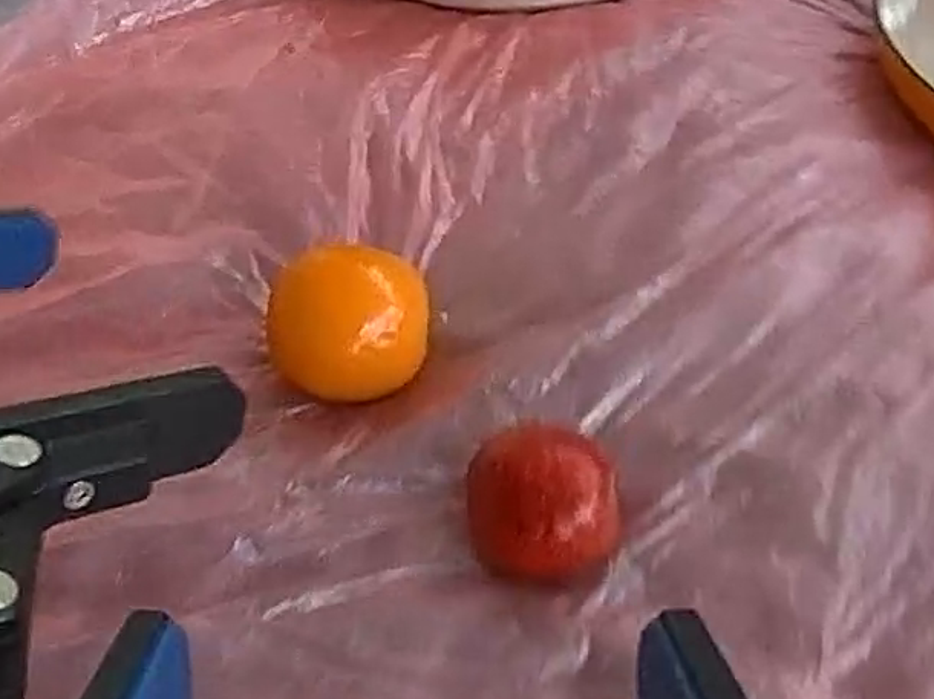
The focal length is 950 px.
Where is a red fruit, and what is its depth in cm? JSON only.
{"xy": [538, 487], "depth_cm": 18.6}
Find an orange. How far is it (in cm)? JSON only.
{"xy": [351, 314], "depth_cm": 21.8}
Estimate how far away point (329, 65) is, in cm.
30.1
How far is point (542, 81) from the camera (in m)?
0.284
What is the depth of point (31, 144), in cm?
28.7
